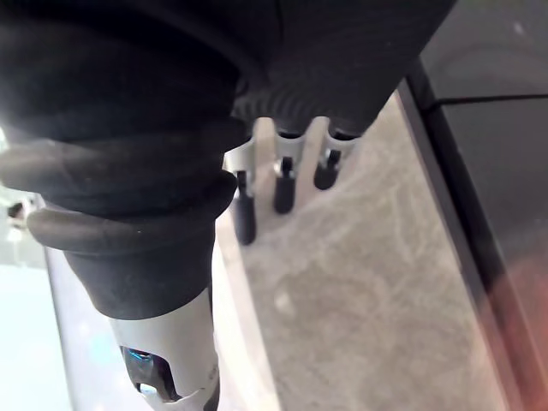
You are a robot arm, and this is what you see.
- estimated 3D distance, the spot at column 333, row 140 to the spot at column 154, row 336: 0.11 m
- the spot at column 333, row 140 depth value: 0.13 m
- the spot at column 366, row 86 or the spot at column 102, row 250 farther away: the spot at column 366, row 86
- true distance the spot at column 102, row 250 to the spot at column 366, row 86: 0.08 m
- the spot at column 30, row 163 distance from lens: 0.04 m
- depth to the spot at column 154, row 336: 0.07 m
